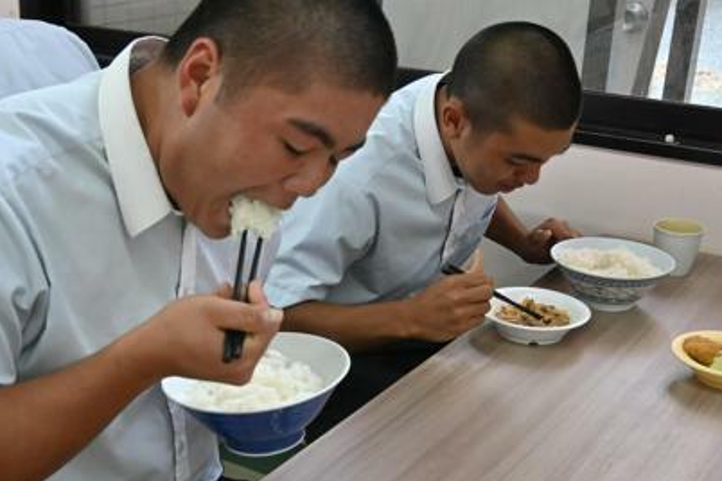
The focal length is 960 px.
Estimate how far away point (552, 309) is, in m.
1.823
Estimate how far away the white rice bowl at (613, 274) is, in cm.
202.5
